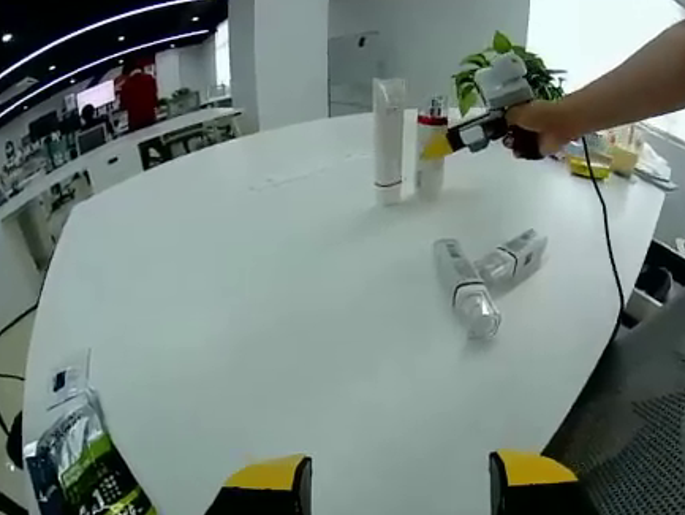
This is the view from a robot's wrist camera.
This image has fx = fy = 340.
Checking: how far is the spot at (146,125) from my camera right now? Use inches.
139.0 in
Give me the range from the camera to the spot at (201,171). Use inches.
29.9 in
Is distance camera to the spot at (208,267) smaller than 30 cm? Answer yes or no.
no
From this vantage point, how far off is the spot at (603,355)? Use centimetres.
22.6 cm
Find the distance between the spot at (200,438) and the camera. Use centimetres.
19.5 cm
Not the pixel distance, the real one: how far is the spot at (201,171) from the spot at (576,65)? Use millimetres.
2438 mm
